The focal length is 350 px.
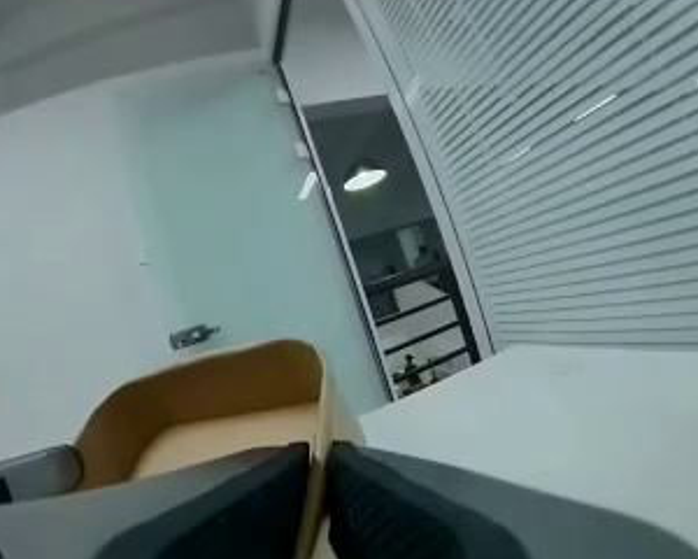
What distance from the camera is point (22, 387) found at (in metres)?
1.215

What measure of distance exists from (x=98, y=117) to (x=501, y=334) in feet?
6.487

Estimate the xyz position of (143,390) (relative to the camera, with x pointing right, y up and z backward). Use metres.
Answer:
(-0.114, -0.062, -0.172)

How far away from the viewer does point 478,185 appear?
28.30 inches

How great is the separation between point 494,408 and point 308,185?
141.9 cm

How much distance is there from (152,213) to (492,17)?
150.5cm

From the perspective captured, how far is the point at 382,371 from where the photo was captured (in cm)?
167.8

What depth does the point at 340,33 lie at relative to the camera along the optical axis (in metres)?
2.063

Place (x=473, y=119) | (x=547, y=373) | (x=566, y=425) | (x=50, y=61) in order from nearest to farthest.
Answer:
(x=566, y=425), (x=547, y=373), (x=473, y=119), (x=50, y=61)

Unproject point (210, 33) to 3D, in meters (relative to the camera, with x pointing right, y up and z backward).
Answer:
(-0.774, 1.417, -1.676)

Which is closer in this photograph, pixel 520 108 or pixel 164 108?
pixel 520 108

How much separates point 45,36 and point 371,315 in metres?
2.521

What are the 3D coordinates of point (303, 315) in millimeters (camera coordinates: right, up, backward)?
(-209, -168, -1609)

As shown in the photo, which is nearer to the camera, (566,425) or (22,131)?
(566,425)

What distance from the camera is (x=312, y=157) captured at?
5.576 feet

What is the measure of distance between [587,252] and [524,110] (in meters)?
0.266

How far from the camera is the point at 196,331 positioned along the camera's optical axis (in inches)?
55.76

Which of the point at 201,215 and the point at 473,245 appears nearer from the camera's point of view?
the point at 473,245

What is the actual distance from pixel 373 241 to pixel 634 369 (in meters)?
2.417

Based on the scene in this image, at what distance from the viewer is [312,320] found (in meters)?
1.618

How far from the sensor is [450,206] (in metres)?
0.818

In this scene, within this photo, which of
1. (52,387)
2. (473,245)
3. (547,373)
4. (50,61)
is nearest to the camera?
(547,373)

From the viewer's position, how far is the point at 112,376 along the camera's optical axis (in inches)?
53.08
